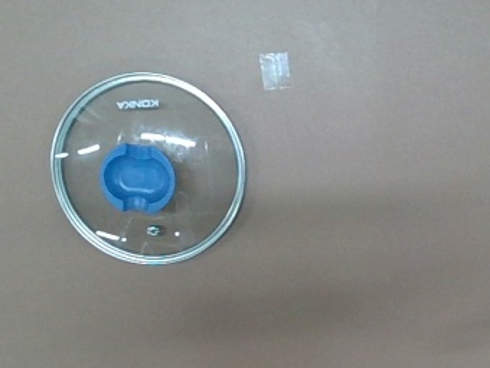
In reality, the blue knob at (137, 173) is 60 mm wide.
